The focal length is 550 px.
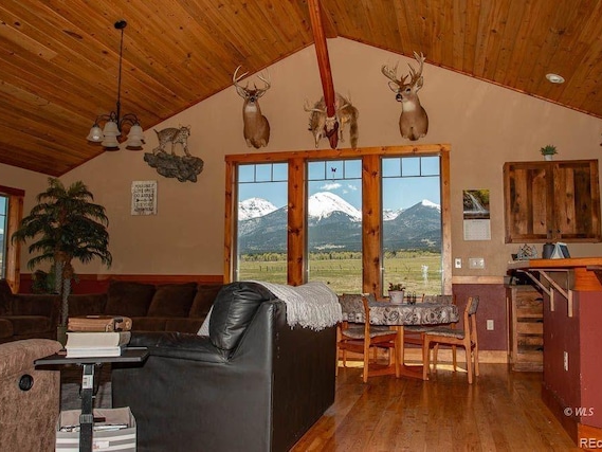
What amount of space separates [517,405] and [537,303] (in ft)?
5.97

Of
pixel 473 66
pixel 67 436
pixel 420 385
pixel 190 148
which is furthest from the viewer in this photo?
pixel 190 148

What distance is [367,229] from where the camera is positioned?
7.00 meters

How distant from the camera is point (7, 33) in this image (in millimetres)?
5049

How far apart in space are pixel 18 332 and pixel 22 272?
227 centimetres

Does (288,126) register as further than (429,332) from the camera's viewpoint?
Yes

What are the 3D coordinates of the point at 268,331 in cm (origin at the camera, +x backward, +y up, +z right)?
(-275, -53, -16)

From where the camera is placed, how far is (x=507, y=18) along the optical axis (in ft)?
16.7

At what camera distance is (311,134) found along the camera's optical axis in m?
7.25

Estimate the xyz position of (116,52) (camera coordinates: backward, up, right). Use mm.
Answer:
(-5932, 1864, -1976)

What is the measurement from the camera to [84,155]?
308 inches

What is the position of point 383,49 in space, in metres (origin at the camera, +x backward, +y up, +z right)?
(-7.08, 2.29, 1.07)

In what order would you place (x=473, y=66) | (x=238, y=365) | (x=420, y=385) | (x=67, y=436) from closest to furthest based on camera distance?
(x=67, y=436) → (x=238, y=365) → (x=420, y=385) → (x=473, y=66)

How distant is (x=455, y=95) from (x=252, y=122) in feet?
8.48

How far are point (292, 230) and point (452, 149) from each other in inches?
89.5

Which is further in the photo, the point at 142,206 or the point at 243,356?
the point at 142,206

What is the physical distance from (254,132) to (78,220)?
249 centimetres

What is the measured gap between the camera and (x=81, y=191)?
7.06m

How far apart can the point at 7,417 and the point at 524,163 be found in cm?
570

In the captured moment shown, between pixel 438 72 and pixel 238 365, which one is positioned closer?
pixel 238 365

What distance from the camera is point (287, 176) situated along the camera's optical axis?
7.40 m

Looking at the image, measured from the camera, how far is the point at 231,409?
272cm

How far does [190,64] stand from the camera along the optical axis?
22.0 ft
